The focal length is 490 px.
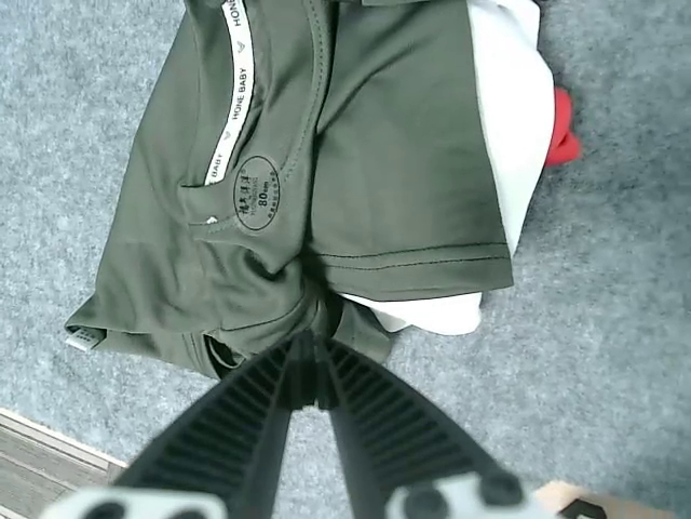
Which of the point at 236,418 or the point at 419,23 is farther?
the point at 419,23

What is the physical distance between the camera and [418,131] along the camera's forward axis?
0.580 ft

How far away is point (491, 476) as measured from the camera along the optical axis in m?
0.080

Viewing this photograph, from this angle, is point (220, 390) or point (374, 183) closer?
point (220, 390)

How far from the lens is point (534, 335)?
0.220m

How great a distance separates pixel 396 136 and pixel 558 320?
4.40 inches

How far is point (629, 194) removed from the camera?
0.207m

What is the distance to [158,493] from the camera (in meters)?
0.078

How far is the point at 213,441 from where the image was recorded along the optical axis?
0.090 meters

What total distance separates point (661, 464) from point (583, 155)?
14.4 centimetres

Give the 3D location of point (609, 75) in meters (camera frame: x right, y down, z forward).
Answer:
(0.112, -0.074, 0.202)

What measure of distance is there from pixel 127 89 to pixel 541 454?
26.4cm

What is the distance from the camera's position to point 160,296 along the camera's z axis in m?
0.239

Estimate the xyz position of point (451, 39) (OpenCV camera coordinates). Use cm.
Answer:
(4.0, -7.5, 17.2)

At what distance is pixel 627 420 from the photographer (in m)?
0.220

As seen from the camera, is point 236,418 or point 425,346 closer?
point 236,418

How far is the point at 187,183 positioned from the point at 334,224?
73mm
